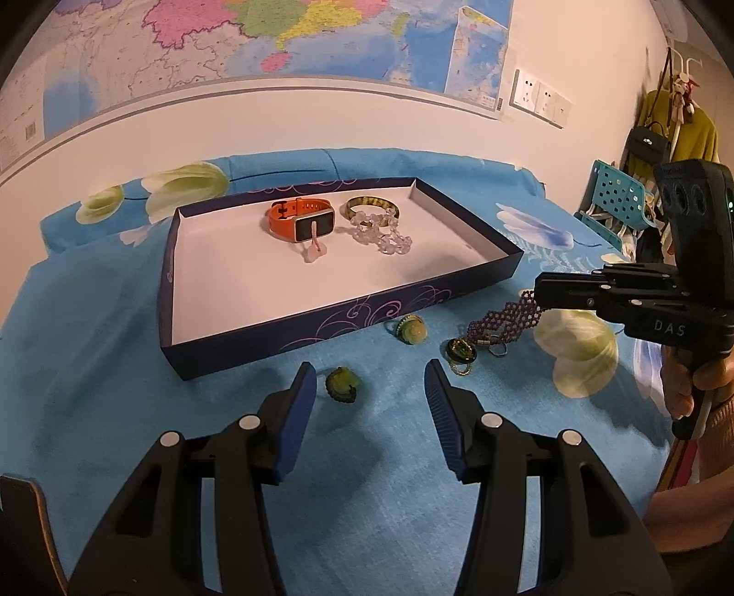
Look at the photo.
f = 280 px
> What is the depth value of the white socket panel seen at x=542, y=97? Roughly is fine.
0.44 m
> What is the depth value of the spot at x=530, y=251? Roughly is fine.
0.31 m
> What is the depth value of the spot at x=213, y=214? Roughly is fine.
0.25 m
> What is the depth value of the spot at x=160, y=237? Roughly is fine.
0.23 m
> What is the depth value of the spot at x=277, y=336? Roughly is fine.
0.15 m
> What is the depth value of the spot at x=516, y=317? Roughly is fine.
0.18 m
